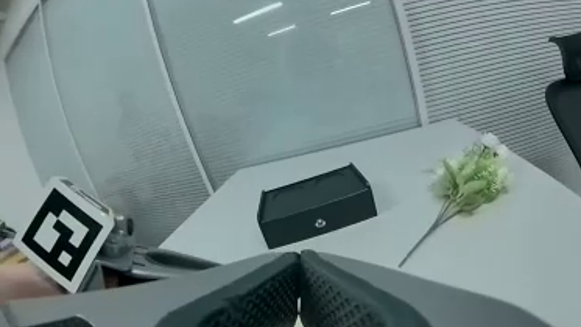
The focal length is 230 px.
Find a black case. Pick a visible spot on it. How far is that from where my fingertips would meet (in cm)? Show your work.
Where the fingertips would meet: at (284, 246), depth ≈ 10.7 cm
Black case: at (334, 200), depth ≈ 46.9 cm
Forward = object depth − fingertip depth = 46.9 − 10.7 = 36.2 cm
Right of the fingertips ≈ 7.8 cm
Down from the fingertips ≈ 7.9 cm
Total distance = √(forward² + right² + down²) = √(36.2² + 7.8² + 7.9²) = 37.9 cm
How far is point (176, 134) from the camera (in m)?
1.178
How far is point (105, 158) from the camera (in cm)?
132.4
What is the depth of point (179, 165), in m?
1.227
